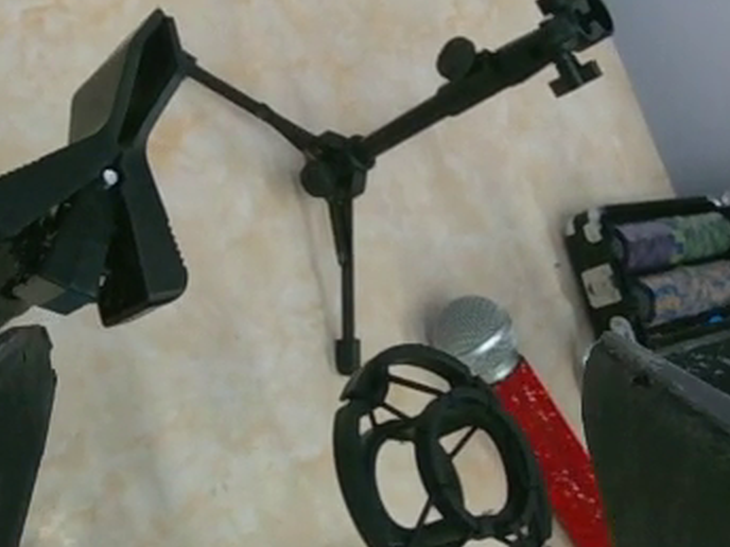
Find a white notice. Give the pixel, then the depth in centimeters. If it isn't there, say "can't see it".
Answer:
can't see it
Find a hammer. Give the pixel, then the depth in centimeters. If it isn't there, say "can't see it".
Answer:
can't see it
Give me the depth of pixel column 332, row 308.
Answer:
Pixel column 332, row 308 sits about 55.0 centimeters away.
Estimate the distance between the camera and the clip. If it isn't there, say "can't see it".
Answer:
I'd estimate 20.5 centimeters.
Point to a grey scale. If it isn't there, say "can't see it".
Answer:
can't see it
